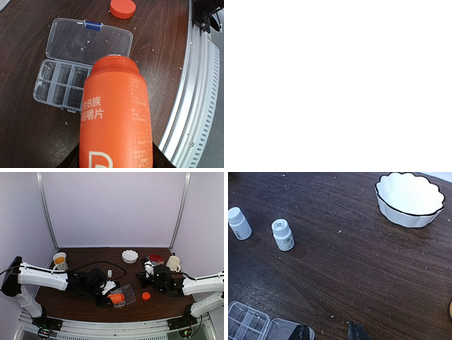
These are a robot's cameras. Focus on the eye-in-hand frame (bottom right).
**Question:** Should the hand be moved left or right to match up with the organiser near 237,336?
**Answer:** Left.

**Question:** What is the vertical displacement of the organiser near 237,336 from the gripper axis in the gripper's own frame?
**Answer:** 13.3 cm down.

**Question:** Can you tell how far the organiser near 237,336 is from the camera?
**Answer:** 21.7 cm.

